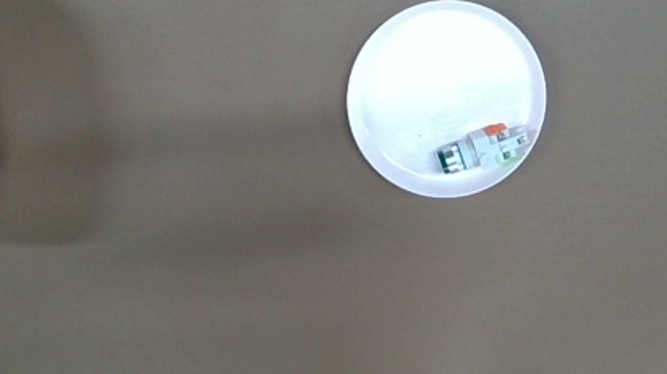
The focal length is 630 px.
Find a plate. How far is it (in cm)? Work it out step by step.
Pixel: (449, 67)
Edges: (347, 98), (544, 98)
Size in pixels = 544 - 347 = 197 px
Actual size ≈ 18.5 cm
Depth = focal length · actual size / size in pixels = 630 · 18.5 / 197 = 59.2 cm
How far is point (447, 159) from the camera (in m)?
0.586
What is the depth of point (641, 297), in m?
0.635
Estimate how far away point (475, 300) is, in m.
0.645
